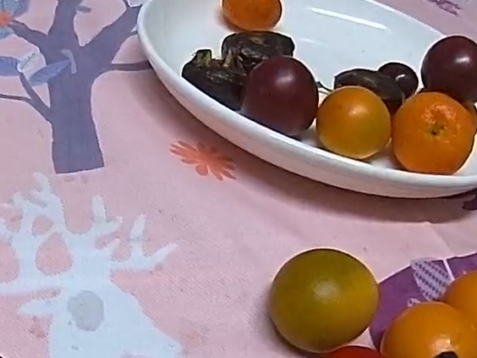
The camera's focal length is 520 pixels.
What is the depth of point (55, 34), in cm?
32.1
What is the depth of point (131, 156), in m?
0.244
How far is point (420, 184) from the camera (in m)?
0.222
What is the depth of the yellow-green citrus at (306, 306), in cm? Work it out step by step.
Real size ≈ 4.1 cm
Edge pixels: (271, 324), (372, 274)
Apparent size = √((372 − 271)² + (324 − 274)²) = 113 px
Distance = focal length × real size / apparent size = 520 × 4.1 / 113 = 18.9 cm
